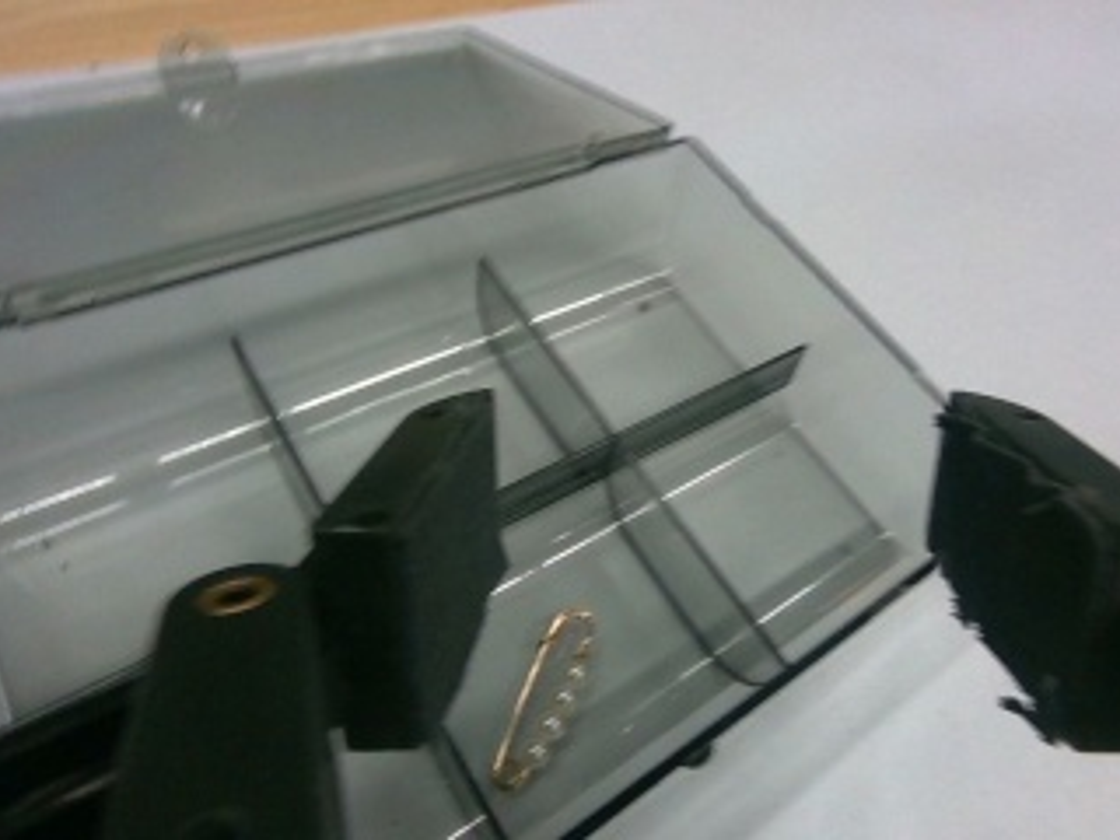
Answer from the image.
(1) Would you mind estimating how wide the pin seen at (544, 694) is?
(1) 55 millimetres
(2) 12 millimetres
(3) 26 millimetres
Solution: (2)
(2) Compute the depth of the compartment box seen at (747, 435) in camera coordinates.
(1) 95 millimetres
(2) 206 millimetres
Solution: (2)
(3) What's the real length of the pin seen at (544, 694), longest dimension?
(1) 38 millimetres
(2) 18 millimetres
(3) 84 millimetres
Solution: (1)
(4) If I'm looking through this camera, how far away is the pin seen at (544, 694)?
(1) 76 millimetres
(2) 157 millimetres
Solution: (2)
